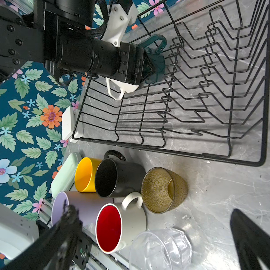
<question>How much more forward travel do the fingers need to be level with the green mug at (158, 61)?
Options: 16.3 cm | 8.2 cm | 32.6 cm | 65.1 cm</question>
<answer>32.6 cm</answer>
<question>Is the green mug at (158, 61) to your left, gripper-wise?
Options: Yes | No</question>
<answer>No</answer>
